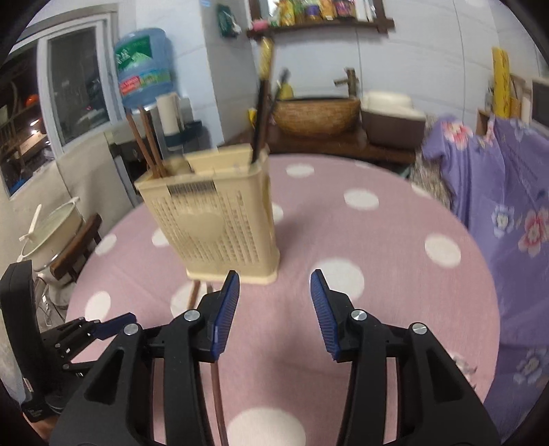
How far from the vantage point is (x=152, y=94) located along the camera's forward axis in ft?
2.226

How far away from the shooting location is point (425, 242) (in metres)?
0.272

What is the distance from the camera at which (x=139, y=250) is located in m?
0.348

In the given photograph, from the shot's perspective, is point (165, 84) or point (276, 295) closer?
point (276, 295)

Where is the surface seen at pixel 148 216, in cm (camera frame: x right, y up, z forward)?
(-30.7, 1.3, 44.5)

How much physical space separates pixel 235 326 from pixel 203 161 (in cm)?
19.8

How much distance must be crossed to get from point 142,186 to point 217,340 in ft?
0.608

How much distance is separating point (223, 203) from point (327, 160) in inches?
17.65

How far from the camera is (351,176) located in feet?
1.533

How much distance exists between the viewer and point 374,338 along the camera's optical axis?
6.2 centimetres

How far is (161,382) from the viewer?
0.157 meters

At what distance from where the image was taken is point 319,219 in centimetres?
35.5

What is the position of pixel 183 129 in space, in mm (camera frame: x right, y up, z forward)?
(-371, 373, 742)

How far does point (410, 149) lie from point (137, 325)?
2.510 ft

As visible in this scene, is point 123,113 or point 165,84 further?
point 123,113

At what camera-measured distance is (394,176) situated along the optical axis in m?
0.447

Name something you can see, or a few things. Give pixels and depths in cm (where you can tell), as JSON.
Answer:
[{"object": "pot", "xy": [51, 233]}, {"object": "purple floral cloth", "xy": [498, 192]}, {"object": "water dispenser", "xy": [144, 79]}, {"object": "woven basin", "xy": [316, 113], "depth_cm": 66.0}, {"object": "rice cooker", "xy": [391, 117], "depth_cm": 50.7}]

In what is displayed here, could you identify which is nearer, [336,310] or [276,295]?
[336,310]
